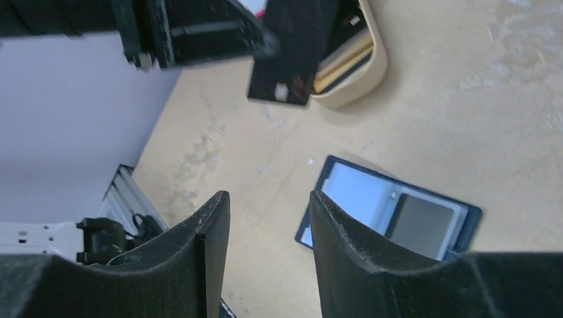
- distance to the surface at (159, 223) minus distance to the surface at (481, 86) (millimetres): 269
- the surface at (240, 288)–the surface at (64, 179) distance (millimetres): 481
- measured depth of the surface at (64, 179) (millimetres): 667
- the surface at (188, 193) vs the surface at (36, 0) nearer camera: surface at (36, 0)
